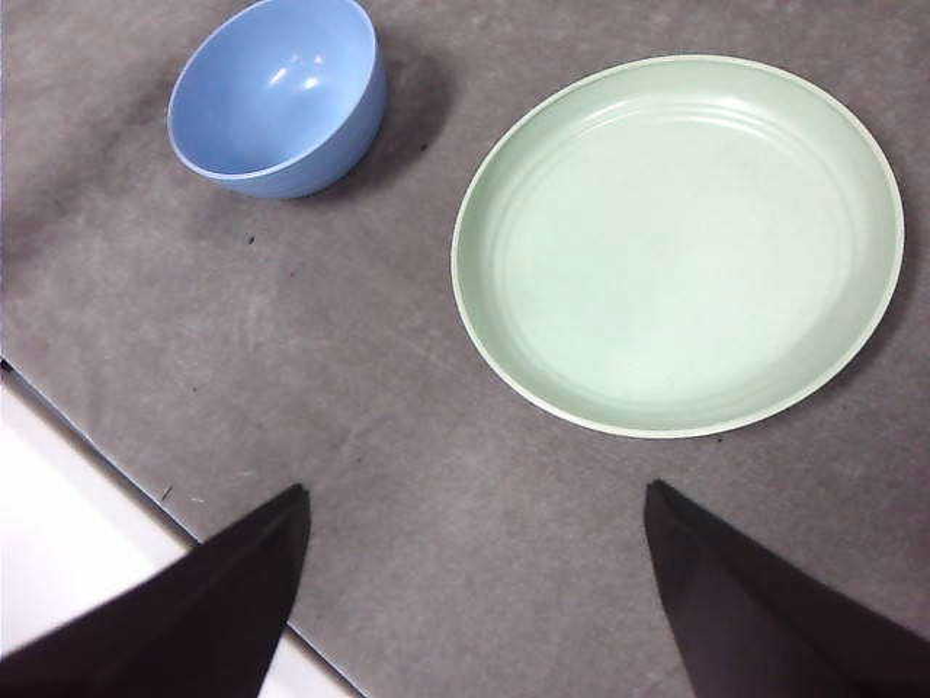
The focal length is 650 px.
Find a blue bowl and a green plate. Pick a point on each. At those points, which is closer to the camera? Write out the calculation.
Blue bowl: pixel (276, 109), depth ≈ 44.3 cm
Green plate: pixel (679, 240), depth ≈ 32.6 cm
Comparison: 32.6 < 44.3
Answer: green plate
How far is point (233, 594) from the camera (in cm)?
9.1
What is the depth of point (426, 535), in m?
0.310
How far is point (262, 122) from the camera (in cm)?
43.9
